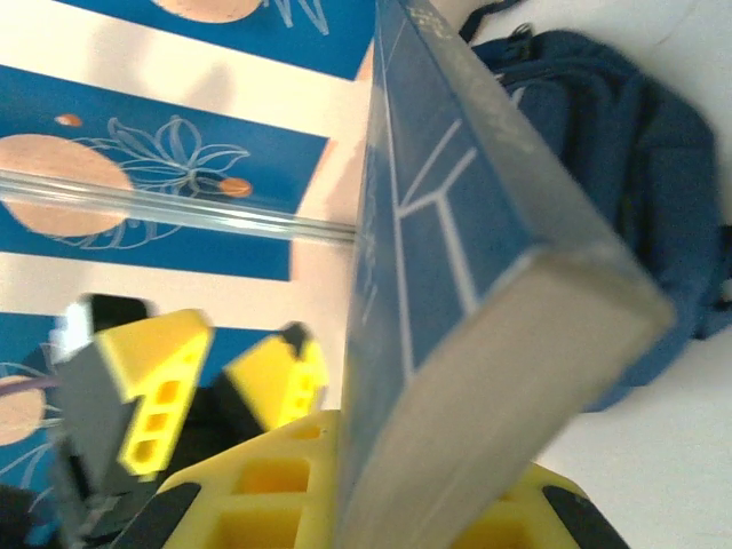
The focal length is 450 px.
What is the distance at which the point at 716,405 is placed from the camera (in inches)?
10.57

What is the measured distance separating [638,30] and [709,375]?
0.870ft

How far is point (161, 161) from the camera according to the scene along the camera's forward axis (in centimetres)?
79.1

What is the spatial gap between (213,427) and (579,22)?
1.493 feet

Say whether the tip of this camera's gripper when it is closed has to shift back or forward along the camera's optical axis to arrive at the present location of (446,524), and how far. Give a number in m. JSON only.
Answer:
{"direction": "back", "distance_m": 0.040}

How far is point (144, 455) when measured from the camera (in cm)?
17.1

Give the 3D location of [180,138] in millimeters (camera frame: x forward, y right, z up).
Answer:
(742, -305, 225)

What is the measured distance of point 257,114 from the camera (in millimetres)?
702

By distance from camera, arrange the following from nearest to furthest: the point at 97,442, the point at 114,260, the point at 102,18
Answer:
the point at 97,442 → the point at 102,18 → the point at 114,260

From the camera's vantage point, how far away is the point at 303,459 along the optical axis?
0.234 feet

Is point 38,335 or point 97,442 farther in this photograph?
point 38,335

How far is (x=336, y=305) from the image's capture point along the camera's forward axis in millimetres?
958

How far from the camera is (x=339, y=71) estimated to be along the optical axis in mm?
634

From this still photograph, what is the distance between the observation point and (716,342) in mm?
272

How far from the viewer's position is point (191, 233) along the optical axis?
0.900 m

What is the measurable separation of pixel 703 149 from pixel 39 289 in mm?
913

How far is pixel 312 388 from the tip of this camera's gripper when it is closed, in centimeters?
16.0

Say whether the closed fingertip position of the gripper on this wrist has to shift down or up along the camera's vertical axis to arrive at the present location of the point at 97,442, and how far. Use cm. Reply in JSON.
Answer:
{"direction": "down", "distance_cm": 2.7}

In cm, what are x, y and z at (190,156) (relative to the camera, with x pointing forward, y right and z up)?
(78.2, -30.3, 20.7)

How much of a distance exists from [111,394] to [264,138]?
0.655 m

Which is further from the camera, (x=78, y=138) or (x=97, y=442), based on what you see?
(x=78, y=138)

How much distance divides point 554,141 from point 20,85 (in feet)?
2.343

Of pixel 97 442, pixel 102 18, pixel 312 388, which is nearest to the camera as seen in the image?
pixel 97 442

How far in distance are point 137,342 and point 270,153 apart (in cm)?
66.7

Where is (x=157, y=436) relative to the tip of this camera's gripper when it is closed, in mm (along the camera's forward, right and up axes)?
(77, -81, -28)

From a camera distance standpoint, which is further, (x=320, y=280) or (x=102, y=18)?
(x=320, y=280)

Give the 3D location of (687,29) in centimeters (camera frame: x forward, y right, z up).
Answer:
(31.3, 22.8, 17.2)
